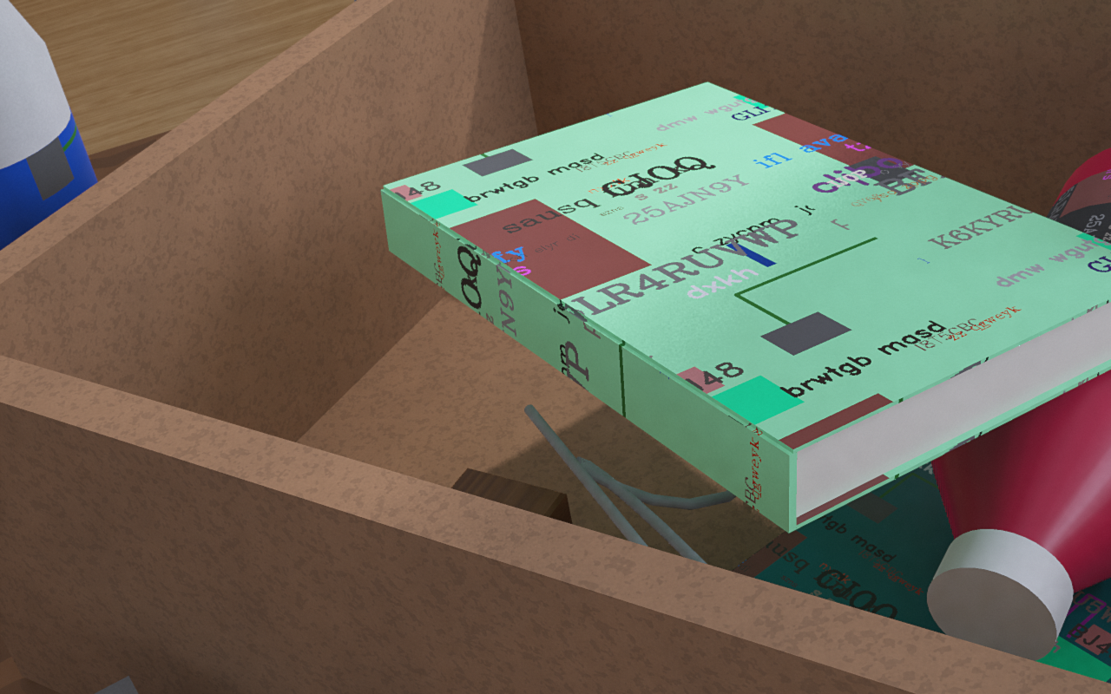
Operator: What distance separates the book near (764, 291) from the camera? Use centimetres. Answer in JSON.
Robot: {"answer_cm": 36}
Operator: the point at (69, 225) further than 90 cm from cam
Answer in JSON.
Robot: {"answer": false}
Operator: Which is closer to where the photo was taken from, the point at (274, 527) or the point at (805, 584)? Answer in JSON.
Robot: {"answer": "point at (274, 527)"}
Operator: How far does the camera sit from the point at (124, 654)? Use centimetres. Answer in JSON.
Robot: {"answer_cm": 40}
